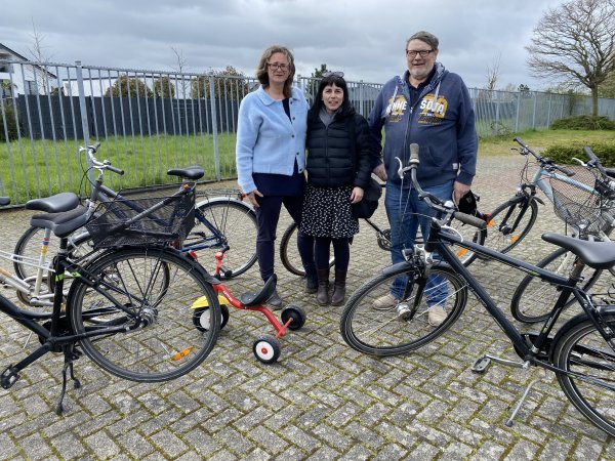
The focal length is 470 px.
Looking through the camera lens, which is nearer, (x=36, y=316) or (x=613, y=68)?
(x=36, y=316)

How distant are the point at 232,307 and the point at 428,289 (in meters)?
1.65

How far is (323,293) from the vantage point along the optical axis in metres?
3.98

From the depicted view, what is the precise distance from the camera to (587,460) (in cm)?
220

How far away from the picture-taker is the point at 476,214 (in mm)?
4055

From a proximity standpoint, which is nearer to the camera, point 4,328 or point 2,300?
point 2,300

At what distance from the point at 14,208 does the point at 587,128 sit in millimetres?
29706

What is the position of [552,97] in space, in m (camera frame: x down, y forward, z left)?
(-7.74, 27.27, -14.32)

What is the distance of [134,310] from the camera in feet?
9.05

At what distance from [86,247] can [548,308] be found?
11.7ft

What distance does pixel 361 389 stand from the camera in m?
2.76

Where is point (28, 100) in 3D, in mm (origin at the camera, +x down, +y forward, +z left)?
(-1917, 6910, 4129)

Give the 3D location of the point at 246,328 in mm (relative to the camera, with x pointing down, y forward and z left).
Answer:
(742, 3543, 462)

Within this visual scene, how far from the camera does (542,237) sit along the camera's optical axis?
2441 mm

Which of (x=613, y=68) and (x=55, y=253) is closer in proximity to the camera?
(x=55, y=253)

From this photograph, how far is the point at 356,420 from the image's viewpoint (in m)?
2.49

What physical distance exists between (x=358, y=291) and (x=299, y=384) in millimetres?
671

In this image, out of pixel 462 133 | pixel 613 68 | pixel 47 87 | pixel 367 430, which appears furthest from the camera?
pixel 613 68

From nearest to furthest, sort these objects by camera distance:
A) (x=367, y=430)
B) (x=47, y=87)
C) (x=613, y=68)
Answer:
(x=367, y=430) < (x=47, y=87) < (x=613, y=68)

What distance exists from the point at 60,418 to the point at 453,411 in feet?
6.94

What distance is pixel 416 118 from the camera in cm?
328

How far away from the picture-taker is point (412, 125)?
3299 mm

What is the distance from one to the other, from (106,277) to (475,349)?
2.44 m
